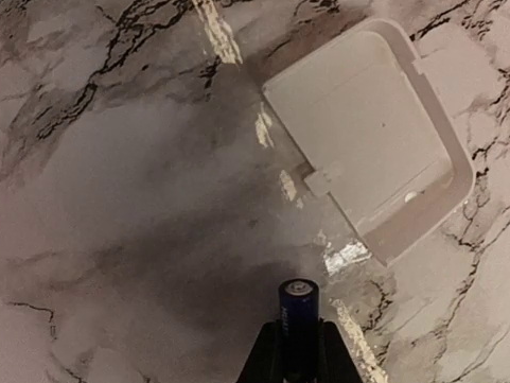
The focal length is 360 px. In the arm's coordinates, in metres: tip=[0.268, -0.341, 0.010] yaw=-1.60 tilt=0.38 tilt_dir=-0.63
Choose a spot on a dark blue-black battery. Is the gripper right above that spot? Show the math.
Dark blue-black battery: pixel (300, 293)
Where the gripper would land: (299, 337)
Error right in the image: about -0.001 m
Error up in the image: about 0.018 m
Image right, in the arm's axes = (cos(yaw), sin(yaw)) = (cos(-1.60), sin(-1.60)) = (-0.029, -1.000)
Image up, in the arm's axes = (-sin(yaw), cos(yaw)) = (1.000, -0.029)
Move = error right * image right + error up * image up = -0.001 * (-0.029, -1.000) + 0.018 * (1.000, -0.029) = (0.018, 0.000) m
New position = tip + move = (0.268, -0.341) + (0.018, 0.000) = (0.286, -0.341) m
Length of the move = sqrt(0.018^2 + 0.000^2) = 0.018 m
Lined up (within 0.02 m)? 0.018 < 0.02, so yes
